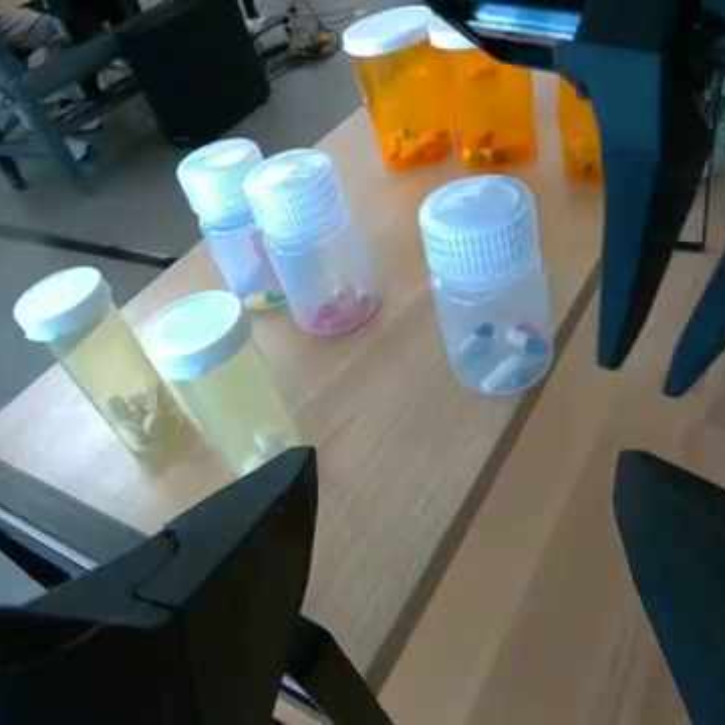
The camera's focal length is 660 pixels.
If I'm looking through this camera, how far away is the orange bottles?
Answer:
~31.2 cm.
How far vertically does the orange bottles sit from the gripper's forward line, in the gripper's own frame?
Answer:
Up 7.8 cm.
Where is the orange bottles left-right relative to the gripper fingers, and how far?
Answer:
Left 0.3 cm.
